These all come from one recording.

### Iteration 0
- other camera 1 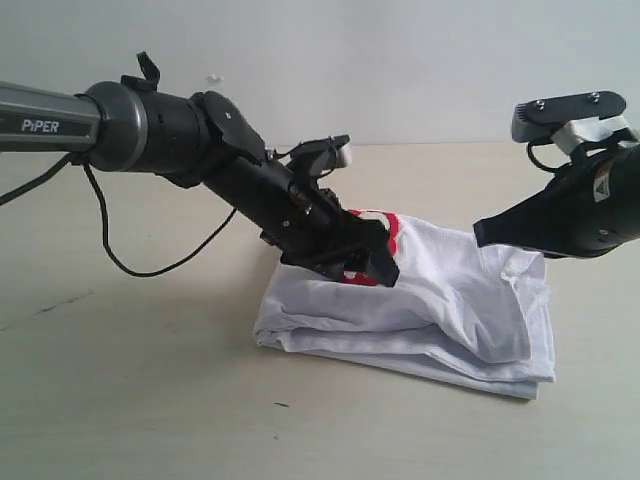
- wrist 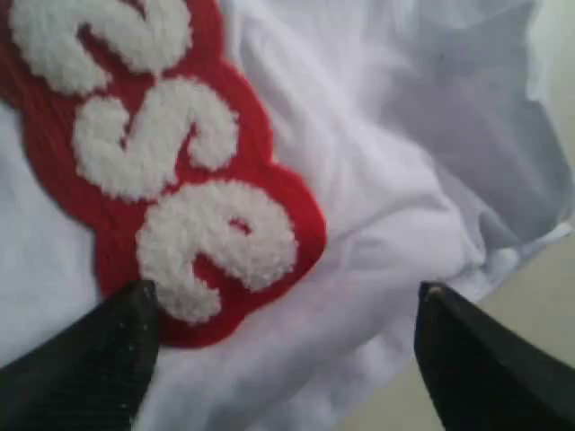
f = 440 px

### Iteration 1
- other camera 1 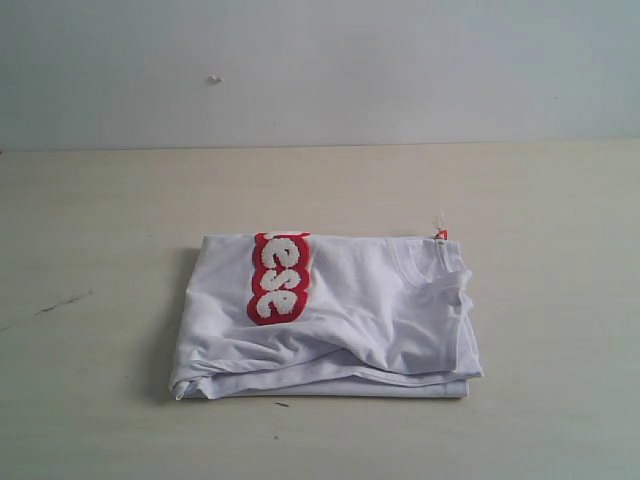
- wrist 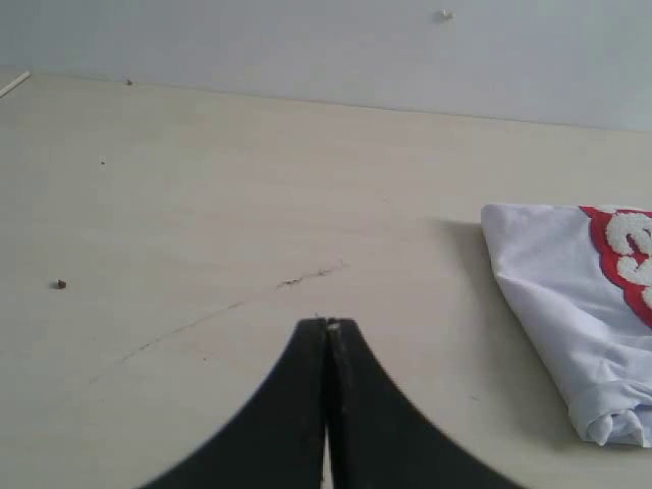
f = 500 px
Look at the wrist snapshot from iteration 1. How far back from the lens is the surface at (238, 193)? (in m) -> 0.479
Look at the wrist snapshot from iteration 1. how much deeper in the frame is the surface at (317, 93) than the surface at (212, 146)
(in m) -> 0.119
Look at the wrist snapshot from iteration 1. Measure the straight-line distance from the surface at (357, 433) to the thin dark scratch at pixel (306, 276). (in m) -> 0.322
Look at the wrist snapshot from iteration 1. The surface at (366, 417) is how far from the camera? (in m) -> 0.076
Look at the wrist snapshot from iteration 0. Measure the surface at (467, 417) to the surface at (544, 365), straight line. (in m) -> 0.022
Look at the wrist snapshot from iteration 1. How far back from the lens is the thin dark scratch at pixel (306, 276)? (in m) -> 0.393
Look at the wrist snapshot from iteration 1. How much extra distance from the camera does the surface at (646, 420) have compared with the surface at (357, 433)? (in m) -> 0.232
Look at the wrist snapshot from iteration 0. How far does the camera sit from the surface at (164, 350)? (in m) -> 0.133
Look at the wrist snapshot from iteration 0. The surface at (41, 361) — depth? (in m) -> 0.077
